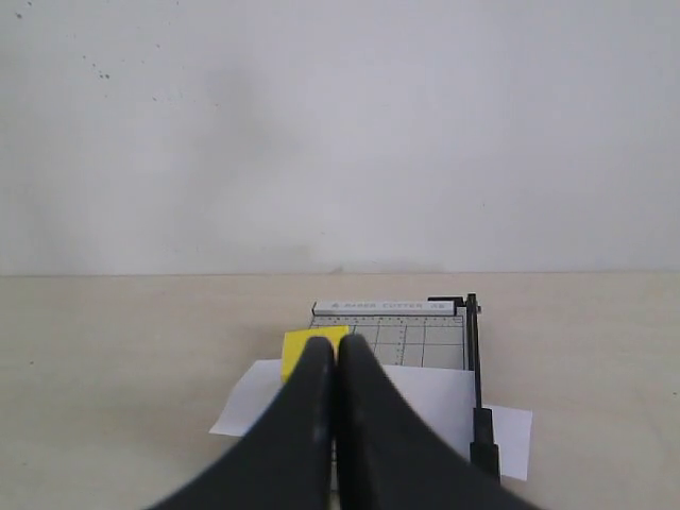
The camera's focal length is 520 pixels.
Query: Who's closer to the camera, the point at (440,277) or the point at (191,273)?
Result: the point at (440,277)
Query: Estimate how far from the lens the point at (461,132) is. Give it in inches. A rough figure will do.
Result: about 25 inches
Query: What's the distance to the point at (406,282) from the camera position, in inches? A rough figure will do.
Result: about 29 inches
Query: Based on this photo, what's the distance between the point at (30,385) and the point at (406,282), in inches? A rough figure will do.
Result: about 19 inches
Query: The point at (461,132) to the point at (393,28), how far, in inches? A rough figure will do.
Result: about 6 inches
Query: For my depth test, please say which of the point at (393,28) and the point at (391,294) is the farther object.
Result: the point at (391,294)
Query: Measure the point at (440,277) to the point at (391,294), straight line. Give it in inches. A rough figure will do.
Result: about 3 inches
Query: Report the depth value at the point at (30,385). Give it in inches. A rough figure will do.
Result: about 25 inches
